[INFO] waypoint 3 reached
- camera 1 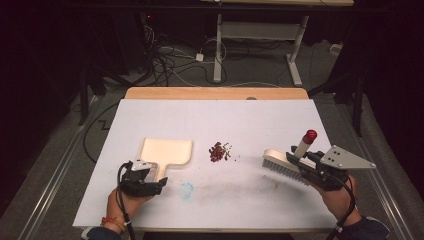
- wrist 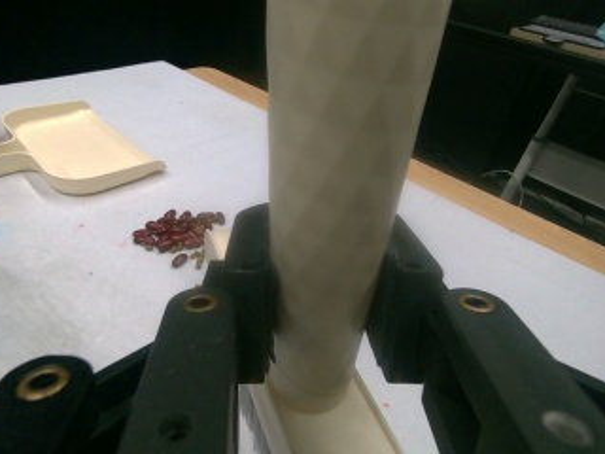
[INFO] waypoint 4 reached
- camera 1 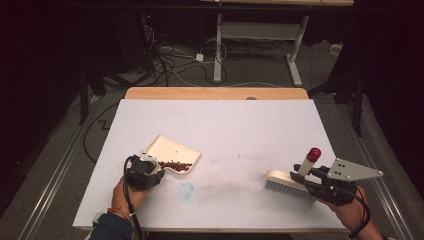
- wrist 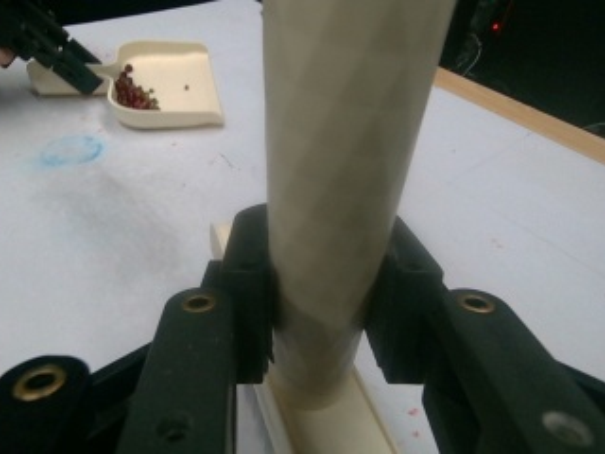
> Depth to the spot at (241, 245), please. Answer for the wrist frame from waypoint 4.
0.087m
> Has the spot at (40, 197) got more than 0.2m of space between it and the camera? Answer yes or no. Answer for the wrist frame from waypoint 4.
Yes
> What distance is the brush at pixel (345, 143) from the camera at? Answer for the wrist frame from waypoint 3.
0.062m
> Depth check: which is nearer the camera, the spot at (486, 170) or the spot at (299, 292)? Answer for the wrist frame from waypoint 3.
The spot at (299, 292)
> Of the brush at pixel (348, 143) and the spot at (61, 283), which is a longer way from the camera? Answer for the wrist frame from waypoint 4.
The spot at (61, 283)
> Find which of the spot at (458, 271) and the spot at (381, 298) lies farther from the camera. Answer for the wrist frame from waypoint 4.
The spot at (458, 271)
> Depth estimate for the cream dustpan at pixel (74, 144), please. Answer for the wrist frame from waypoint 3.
0.429m
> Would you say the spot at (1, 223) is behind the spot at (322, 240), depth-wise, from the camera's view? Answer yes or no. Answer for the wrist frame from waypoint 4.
Yes
